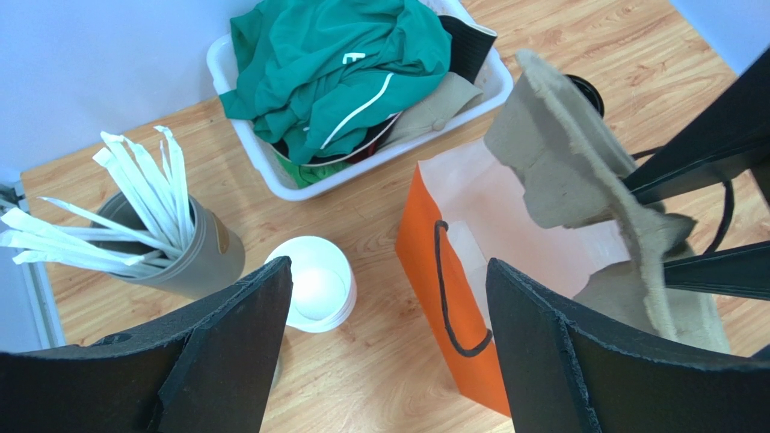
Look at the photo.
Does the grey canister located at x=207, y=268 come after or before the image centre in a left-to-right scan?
Before
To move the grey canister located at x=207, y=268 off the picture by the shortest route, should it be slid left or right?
Left
